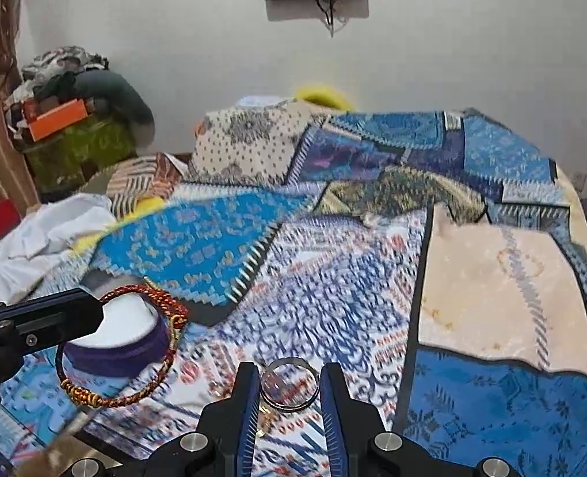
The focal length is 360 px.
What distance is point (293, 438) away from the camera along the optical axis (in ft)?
0.535

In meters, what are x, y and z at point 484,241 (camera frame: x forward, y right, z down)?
(0.338, 0.201, -0.002)

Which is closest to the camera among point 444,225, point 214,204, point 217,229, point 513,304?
point 513,304

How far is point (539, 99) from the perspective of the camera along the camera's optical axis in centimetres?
115.7

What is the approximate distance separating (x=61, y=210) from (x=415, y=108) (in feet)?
4.480

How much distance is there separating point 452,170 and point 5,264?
3.368ft

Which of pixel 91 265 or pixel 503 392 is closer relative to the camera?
pixel 503 392

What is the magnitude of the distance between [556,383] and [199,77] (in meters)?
1.723

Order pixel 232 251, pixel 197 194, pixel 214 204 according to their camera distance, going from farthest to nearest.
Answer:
pixel 197 194
pixel 214 204
pixel 232 251

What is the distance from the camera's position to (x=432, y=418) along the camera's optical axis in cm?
16.3

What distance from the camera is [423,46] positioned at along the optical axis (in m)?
1.218

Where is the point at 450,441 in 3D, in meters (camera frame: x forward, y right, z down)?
(0.148, 0.083, 0.102)

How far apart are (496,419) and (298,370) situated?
12.3 cm

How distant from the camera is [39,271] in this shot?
652 mm

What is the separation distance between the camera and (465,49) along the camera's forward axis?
1165mm

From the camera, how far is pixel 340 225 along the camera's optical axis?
1.257ft

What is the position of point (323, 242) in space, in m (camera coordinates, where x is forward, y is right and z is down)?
(0.364, 0.031, 0.004)

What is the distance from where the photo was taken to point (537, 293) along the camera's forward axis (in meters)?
0.253

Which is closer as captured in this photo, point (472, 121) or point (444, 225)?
point (444, 225)

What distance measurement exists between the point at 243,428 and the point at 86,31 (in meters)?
2.155

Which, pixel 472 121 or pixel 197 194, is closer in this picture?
pixel 197 194

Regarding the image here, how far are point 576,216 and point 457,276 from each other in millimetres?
417

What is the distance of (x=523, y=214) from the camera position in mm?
492
